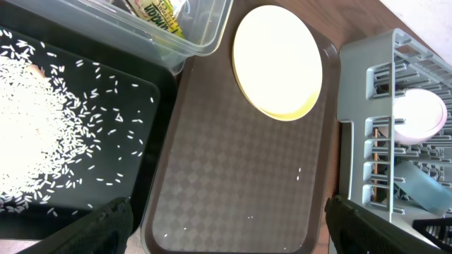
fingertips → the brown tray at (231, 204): 24.6 centimetres
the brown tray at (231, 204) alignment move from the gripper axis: right by 0.5 centimetres, down by 17.1 centimetres
